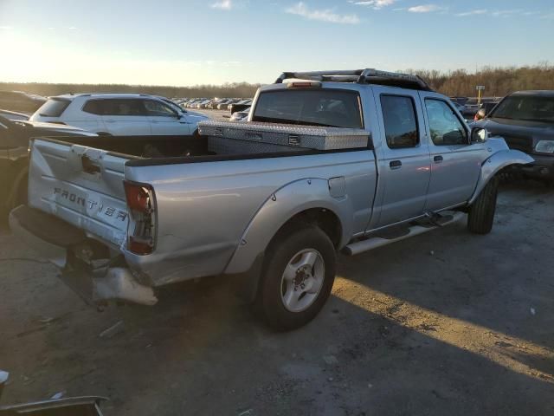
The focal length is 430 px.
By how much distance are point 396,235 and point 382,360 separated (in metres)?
1.53

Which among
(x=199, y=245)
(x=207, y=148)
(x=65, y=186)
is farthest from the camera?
(x=207, y=148)

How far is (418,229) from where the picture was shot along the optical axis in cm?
460

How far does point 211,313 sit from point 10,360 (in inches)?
58.8

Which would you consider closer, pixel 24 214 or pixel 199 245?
pixel 199 245

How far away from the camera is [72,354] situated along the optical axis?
310cm

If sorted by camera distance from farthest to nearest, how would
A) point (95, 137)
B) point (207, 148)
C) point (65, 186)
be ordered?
point (207, 148), point (95, 137), point (65, 186)

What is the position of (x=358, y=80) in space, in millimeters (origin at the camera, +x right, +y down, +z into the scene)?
(788, -1229, 4172)

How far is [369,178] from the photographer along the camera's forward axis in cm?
380

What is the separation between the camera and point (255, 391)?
2.76 m

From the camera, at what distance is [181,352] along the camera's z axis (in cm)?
316

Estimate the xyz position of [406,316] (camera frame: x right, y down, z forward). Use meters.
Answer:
(1.12, 0.94, 3.75)

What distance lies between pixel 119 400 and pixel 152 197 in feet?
4.22

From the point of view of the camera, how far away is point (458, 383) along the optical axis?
2.87 m

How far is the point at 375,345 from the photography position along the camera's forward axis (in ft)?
10.8

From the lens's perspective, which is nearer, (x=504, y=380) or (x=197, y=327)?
(x=504, y=380)

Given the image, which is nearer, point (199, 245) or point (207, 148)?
point (199, 245)

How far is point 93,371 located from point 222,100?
76.9 m

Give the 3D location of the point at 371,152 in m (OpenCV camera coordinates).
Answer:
(0.84, -0.50, 3.86)

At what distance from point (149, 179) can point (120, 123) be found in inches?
329

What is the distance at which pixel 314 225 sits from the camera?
3.43 m

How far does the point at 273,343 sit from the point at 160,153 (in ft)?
7.50

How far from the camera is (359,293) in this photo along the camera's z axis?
4.19 m
